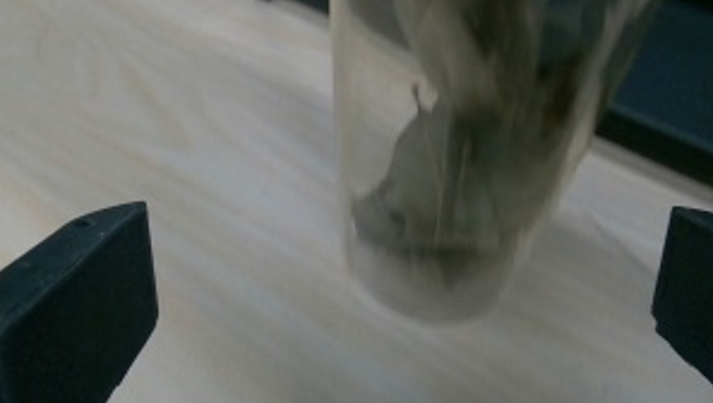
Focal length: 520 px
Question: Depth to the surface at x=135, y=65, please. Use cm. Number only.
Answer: 24.5

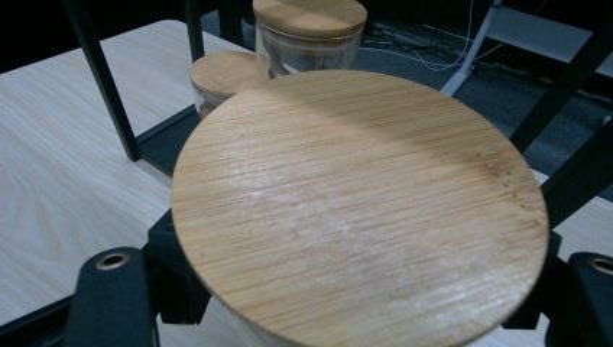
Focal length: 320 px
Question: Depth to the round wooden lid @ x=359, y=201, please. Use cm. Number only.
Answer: 6.6

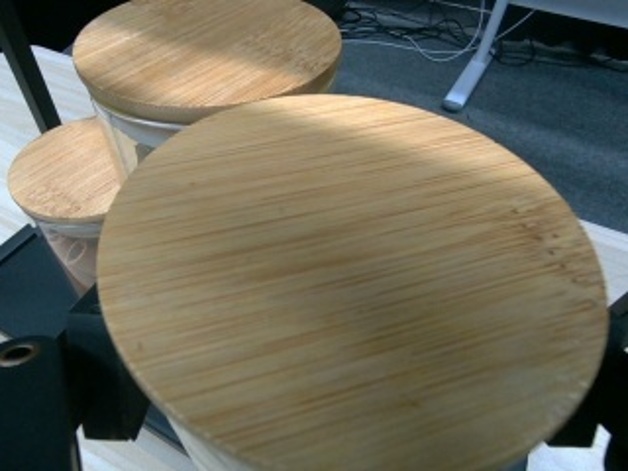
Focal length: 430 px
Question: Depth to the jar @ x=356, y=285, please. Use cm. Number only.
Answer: 6.6

